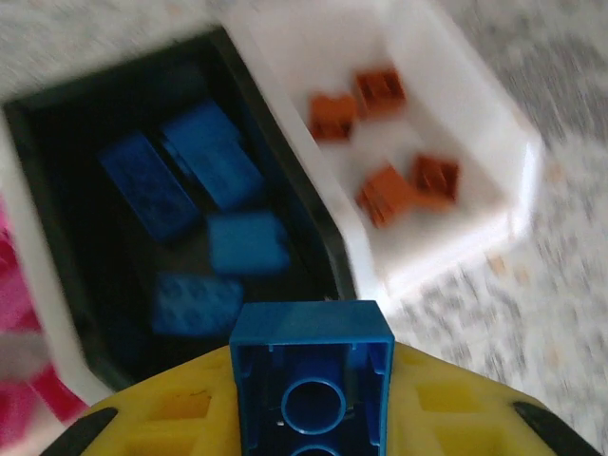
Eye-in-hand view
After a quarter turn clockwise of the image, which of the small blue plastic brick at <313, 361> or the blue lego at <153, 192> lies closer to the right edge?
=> the blue lego
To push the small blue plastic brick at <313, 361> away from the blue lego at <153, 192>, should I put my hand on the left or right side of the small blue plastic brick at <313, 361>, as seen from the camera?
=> left
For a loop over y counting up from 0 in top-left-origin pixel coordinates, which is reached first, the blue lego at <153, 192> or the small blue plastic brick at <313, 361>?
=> the blue lego
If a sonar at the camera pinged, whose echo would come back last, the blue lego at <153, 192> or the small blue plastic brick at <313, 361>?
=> the blue lego
